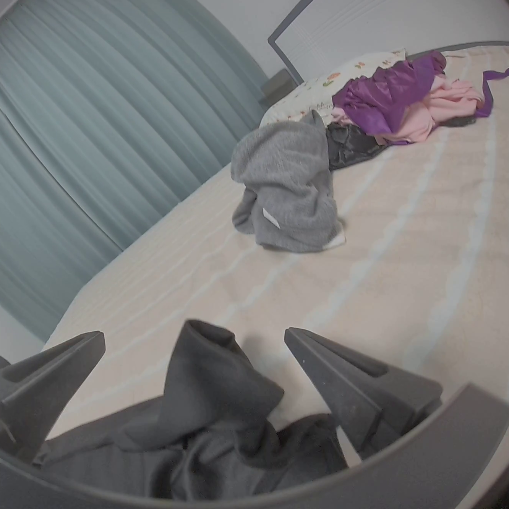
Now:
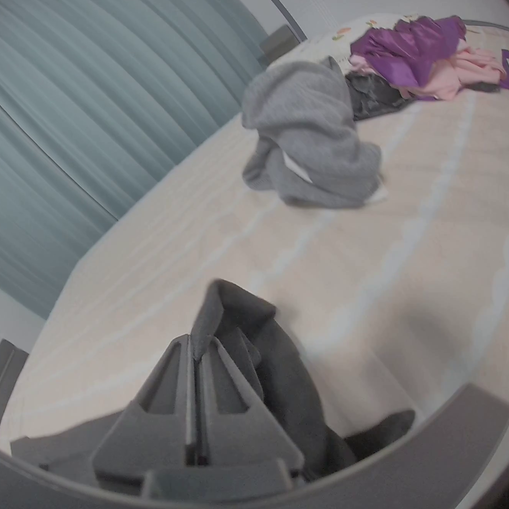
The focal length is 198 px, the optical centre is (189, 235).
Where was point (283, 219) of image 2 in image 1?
[259, 260]
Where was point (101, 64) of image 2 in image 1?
[115, 103]
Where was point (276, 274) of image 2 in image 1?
[247, 306]
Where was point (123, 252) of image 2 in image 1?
[126, 282]
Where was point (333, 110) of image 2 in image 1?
[303, 169]
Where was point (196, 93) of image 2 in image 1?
[200, 134]
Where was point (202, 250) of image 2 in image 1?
[194, 284]
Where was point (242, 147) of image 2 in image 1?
[237, 190]
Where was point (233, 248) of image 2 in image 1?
[218, 284]
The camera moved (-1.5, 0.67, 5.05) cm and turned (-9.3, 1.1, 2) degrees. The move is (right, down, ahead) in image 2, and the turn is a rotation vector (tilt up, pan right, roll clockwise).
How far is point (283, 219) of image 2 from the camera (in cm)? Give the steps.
Match in image 1: (259, 260)
Lens distortion: too large to triangulate
Depth by eye ≈ 20.2 cm
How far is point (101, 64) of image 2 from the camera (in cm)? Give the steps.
Match in image 1: (115, 103)
Lens distortion: too large to triangulate
Depth by eye ≈ 92.9 cm
